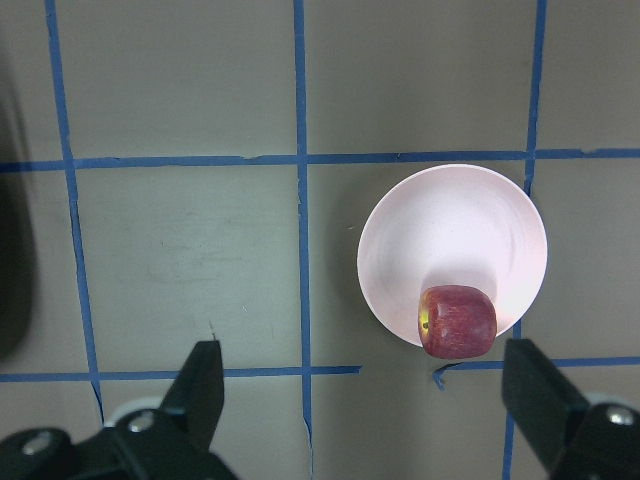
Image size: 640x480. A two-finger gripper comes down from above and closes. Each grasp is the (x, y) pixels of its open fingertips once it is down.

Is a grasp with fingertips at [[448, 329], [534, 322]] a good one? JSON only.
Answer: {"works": false, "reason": "finger_hits_object"}

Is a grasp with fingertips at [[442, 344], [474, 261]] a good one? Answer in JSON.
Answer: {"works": false, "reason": "finger_hits_object"}

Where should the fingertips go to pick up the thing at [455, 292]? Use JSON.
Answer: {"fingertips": [[413, 322], [500, 319]]}

